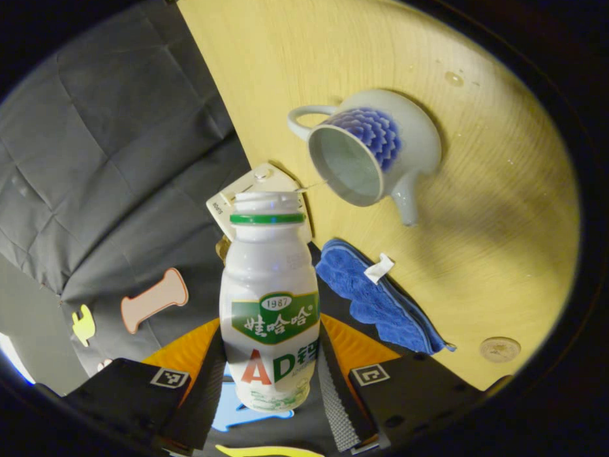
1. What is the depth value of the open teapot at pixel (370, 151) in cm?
approximately 10.3 centimetres
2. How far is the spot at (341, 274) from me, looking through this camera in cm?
approximately 43.3 centimetres
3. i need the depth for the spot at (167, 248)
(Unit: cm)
approximately 61.1 centimetres
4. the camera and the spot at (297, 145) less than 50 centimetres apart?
yes
